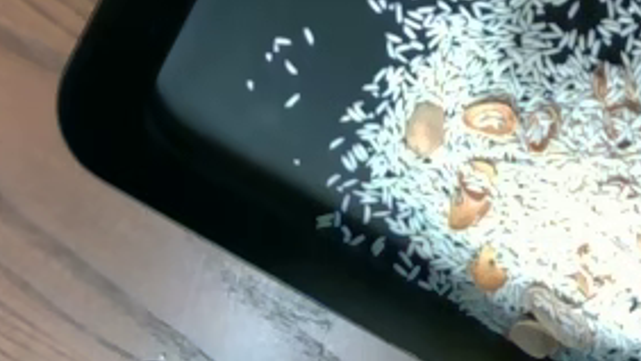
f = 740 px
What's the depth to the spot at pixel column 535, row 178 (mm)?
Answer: 247 mm.
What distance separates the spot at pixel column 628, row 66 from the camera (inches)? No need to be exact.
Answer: 9 in.
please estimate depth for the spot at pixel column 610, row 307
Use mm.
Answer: 246 mm.
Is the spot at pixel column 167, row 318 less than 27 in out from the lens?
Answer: Yes.
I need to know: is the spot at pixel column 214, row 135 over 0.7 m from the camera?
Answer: No.
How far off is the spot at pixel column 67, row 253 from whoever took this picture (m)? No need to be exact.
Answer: 0.29 m.
